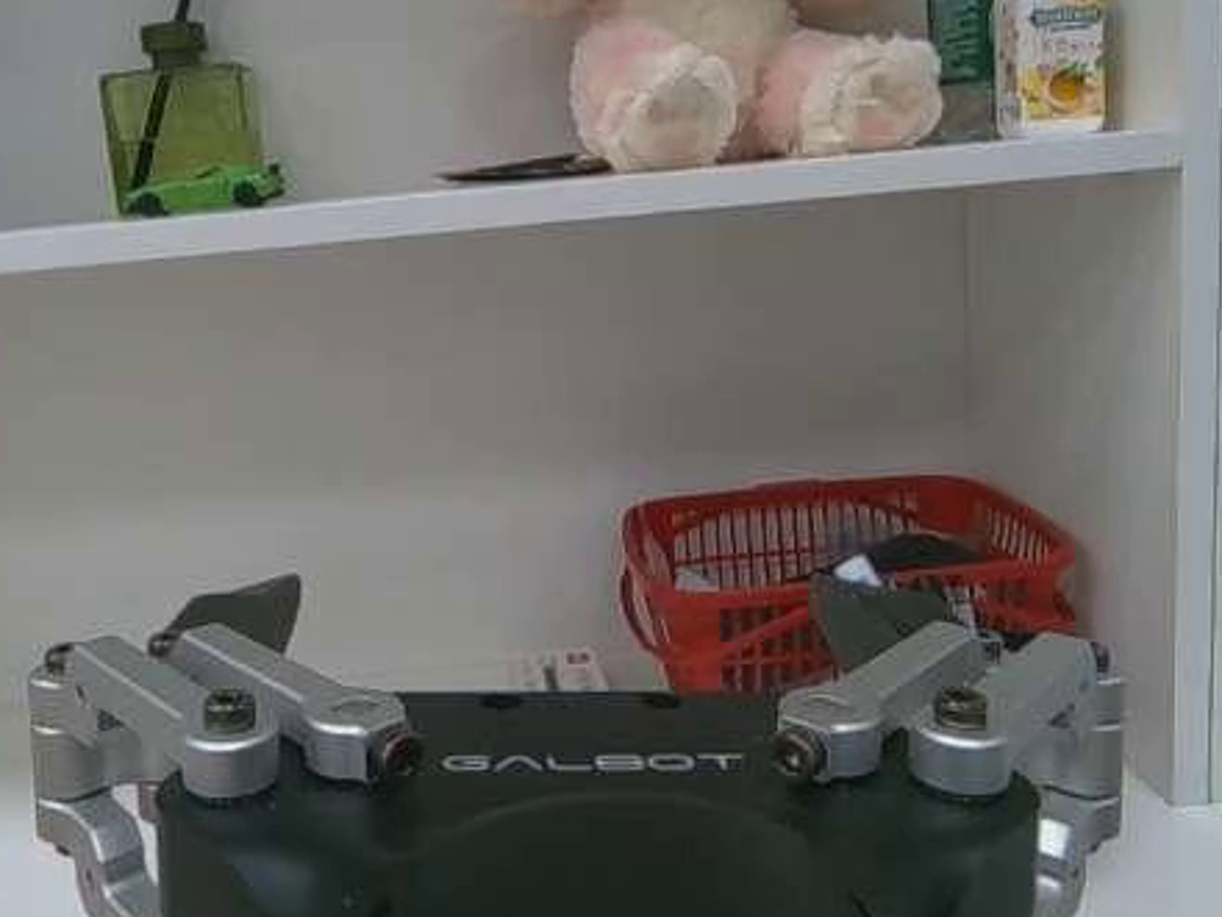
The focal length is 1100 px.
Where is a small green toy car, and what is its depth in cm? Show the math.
Pixel: (215, 190)
Edge pixels: (125, 197), (285, 182)
Span in pixels = √((285 - 125)² + (197 - 182)²) = 161 px
Physical span ≈ 8.1 cm
Distance = focal length · physical span / span in pixels = 1100 · 8.1 / 161 = 55.3 cm
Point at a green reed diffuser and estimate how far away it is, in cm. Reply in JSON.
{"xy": [179, 120], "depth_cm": 68.5}
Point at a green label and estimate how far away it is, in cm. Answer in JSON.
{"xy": [962, 40], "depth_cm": 58.7}
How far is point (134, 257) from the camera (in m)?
0.488
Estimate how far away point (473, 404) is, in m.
0.752
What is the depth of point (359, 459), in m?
0.758
